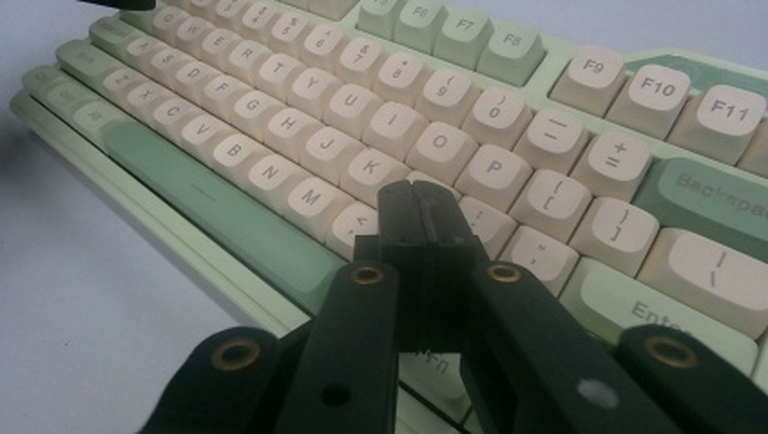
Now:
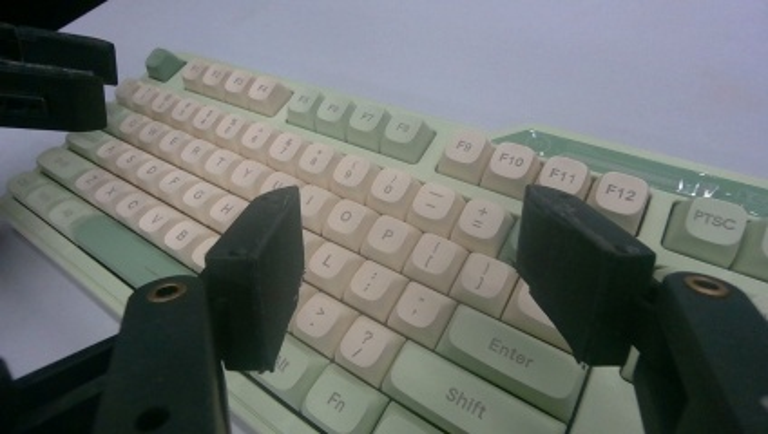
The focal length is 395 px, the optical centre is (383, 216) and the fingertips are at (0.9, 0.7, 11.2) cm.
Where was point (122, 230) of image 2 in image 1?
[158, 140]
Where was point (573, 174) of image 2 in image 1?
[745, 108]
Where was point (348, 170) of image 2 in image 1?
[442, 87]
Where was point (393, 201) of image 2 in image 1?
[502, 127]
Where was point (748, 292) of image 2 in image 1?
out of view
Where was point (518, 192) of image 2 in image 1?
[659, 129]
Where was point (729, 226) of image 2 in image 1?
out of view
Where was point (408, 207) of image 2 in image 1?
[519, 135]
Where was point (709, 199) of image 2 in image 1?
out of view
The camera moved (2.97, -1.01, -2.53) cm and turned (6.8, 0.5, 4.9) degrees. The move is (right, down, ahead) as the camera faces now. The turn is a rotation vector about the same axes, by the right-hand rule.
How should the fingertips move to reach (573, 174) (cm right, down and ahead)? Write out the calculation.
Match in image 1: (745, 108)
Lens distortion: small
Corrected for the turn = (745, 108) rotated by (-6.8, -0.5, -4.9) degrees = (720, 129)
Disparity in x = 720 - 573 = 147 px
Pixels from centre = 720 - 383 = 337 px
Depth = (focal length · move right - pixels from centre · move ahead) / disparity = (395 · 2.97 - 337 · (-2.53)) / 147 = (1173.15 - (-852.61)) / 147 = 2025.76 / 147 = 13.8 cm
Right of the camera = (x - centre x) · depth / focal length = (573 - 383) · 13.8 / 395 = 6.6 cm
Down from the camera = (y - centre y) · depth / focal length = (174 - 216) · 13.8 / 395 = -1.5 cm
From the fingertips = (right, down, depth) - fingertips = (6.6, -1.5, 13.8) - (0.9, 0.7, 11.2) = (5.7, -2.2, 2.6) cm
Between the fingers? no
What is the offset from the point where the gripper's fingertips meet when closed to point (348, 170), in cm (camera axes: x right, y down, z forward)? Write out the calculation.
Match in image 1: (442, 87)
Lens distortion: small
Corrected for the turn = (442, 87) rotated by (-6.8, -0.5, -4.9) degrees = (428, 133)
Disparity in x = 428 - 348 = 80 px
Pixels from centre = 428 - 383 = 45 px
Depth = (focal length · move right - pixels from centre · move ahead) / disparity = (395 · 2.97 - 45 · (-2.53)) / 80 = (1173.15 - (-113.85)) / 80 = 1287 / 80 = 16.1 cm
Right of the camera = (x - centre x) · depth / focal length = (348 - 383) · 16.1 / 395 = -1.4 cm
Down from the camera = (y - centre y) · depth / focal length = (170 - 216) · 16.1 / 395 = -1.9 cm
From the fingertips = (right, down, depth) - fingertips = (-1.4, -1.9, 16.1) - (0.9, 0.7, 11.2) = (-2.3, -2.6, 4.9) cm
Between the fingers? no
